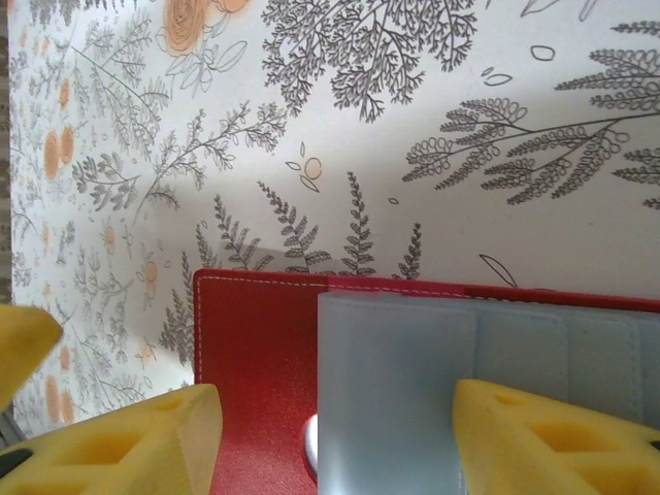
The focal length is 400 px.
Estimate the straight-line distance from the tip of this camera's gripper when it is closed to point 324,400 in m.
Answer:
0.02

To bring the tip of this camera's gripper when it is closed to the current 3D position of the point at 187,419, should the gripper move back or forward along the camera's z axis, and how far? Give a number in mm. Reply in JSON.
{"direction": "back", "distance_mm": 19}

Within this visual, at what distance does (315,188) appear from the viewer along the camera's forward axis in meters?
0.13

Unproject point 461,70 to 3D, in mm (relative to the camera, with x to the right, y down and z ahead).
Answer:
(32, -44, 100)

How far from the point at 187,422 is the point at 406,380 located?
51 millimetres

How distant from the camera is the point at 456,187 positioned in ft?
0.33

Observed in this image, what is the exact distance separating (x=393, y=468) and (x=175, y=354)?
13.5cm

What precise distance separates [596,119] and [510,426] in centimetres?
6.3

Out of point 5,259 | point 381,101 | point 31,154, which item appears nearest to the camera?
point 381,101

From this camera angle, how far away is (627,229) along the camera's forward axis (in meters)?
0.08

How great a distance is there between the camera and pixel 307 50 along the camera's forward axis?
0.442 feet

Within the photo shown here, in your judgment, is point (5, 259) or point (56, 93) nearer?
point (56, 93)

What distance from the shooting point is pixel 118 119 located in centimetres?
23.7

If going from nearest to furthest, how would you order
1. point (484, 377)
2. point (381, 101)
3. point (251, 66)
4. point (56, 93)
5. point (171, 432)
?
1. point (171, 432)
2. point (484, 377)
3. point (381, 101)
4. point (251, 66)
5. point (56, 93)

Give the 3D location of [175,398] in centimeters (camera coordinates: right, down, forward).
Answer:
(-3.2, 3.1, 8.2)

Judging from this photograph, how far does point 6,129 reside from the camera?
0.46 m

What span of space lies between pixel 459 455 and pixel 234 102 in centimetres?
14.5

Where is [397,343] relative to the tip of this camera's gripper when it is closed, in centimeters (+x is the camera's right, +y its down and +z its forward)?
(1.4, -1.2, 0.5)

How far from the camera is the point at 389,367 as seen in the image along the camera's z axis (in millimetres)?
99

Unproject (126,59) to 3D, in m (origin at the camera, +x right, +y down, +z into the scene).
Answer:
(-0.118, -0.107, 0.228)

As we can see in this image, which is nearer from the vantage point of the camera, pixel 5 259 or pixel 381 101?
pixel 381 101

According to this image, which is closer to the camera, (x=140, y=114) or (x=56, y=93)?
(x=140, y=114)

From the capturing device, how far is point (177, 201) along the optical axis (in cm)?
19.3

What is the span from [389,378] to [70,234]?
0.960 ft

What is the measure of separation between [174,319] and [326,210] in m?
0.11

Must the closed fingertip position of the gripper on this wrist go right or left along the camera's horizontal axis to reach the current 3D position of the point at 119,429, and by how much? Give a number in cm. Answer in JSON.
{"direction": "left", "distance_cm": 3.9}

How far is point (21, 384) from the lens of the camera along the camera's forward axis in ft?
0.51
